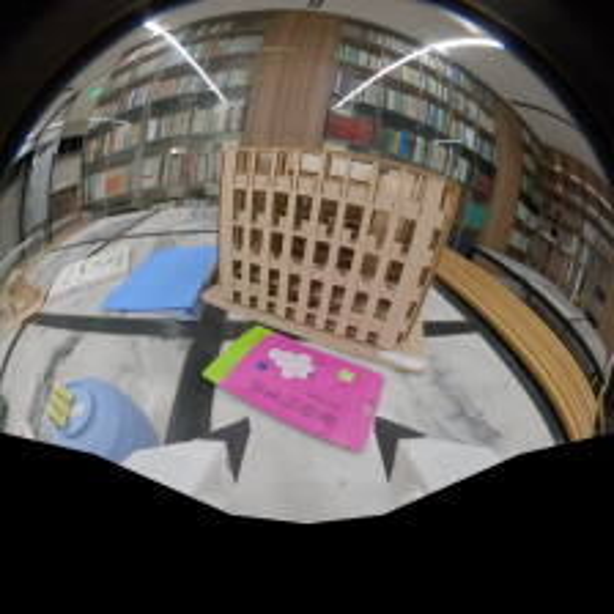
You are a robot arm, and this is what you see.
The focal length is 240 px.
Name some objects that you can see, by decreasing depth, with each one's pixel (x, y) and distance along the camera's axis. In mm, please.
white book: [152, 168]; 1544 mm
white book: [237, 116]; 1461 mm
blue folder: [171, 280]; 446 mm
wooden building model: [341, 245]; 301 mm
pink snack pouch: [319, 393]; 274 mm

